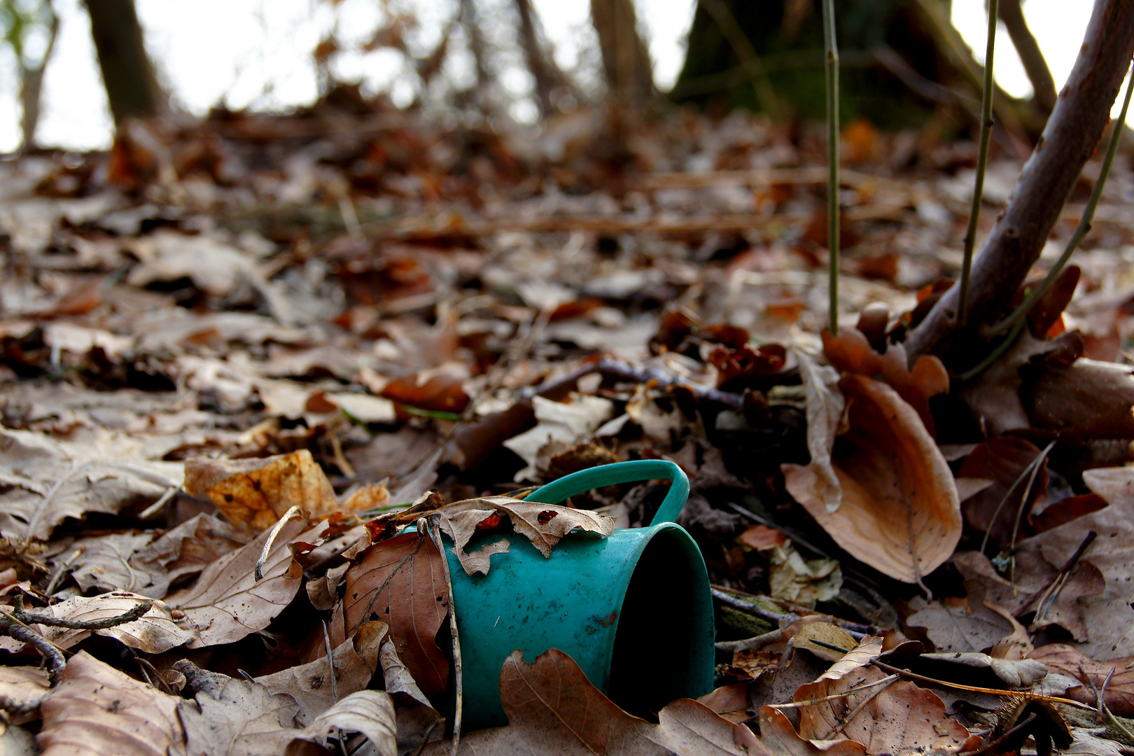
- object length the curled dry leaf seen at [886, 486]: 90 millimetres
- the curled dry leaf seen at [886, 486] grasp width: 61 millimetres
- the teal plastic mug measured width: 80 millimetres
